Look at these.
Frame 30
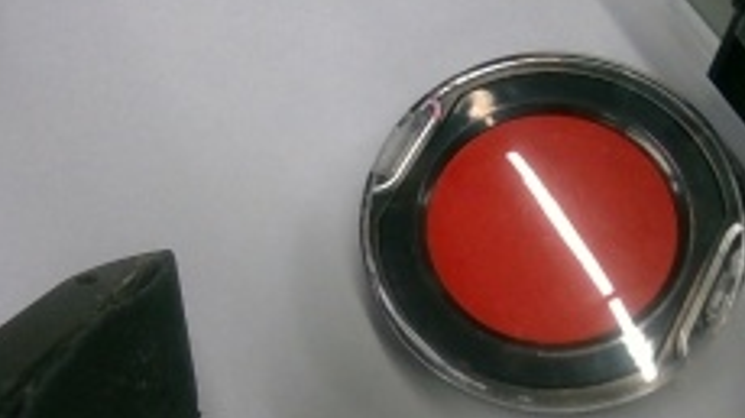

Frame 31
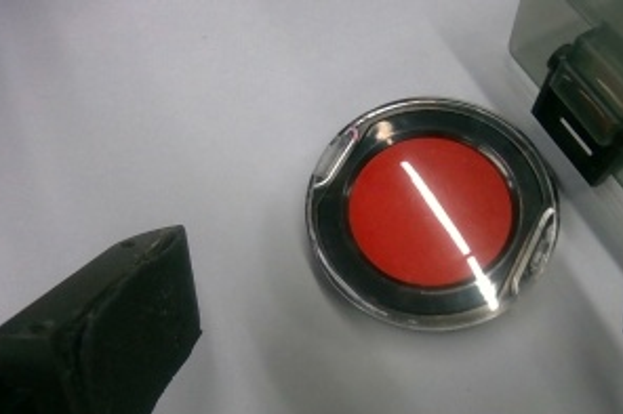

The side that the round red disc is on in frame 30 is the right.
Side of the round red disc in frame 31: right.
